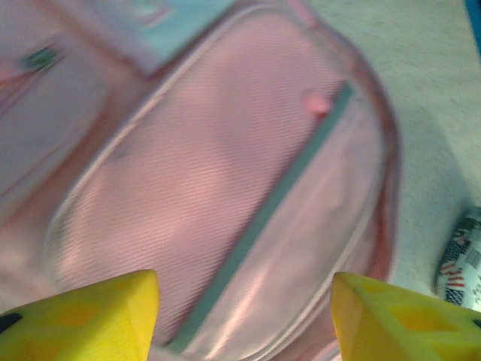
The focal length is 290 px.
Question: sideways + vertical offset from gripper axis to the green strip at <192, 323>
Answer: 2.7 centimeters left, then 6.5 centimeters down.

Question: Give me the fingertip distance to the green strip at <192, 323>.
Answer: Around 7.9 centimeters.

